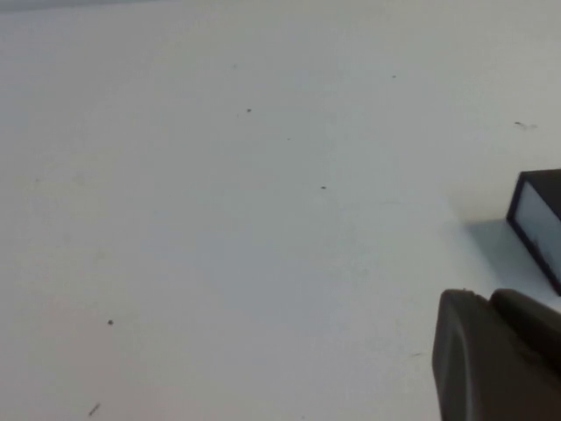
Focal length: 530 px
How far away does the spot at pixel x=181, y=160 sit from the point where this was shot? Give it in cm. 37.5 centimetres
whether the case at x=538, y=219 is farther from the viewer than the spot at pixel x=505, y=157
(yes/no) No
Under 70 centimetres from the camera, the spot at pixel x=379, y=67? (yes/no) Yes
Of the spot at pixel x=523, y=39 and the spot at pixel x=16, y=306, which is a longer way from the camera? The spot at pixel x=523, y=39
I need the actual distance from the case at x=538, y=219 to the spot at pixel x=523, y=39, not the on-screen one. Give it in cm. 31.0 centimetres
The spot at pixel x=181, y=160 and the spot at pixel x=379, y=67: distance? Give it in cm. 21.6 centimetres
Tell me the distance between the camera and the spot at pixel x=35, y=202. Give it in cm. 34.1 centimetres
